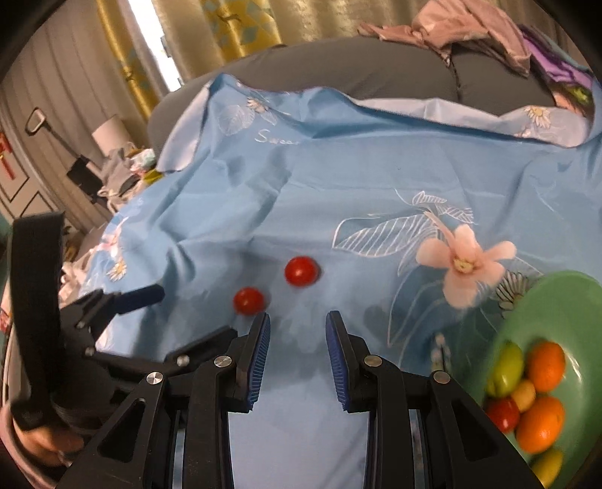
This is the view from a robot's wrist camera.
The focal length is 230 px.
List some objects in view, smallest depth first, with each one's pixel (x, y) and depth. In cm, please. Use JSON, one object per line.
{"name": "red tomato", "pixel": [248, 301], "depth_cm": 20.1}
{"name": "red tomato", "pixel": [302, 271], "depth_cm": 20.4}
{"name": "blue floral cloth", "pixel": [317, 201], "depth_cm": 26.8}

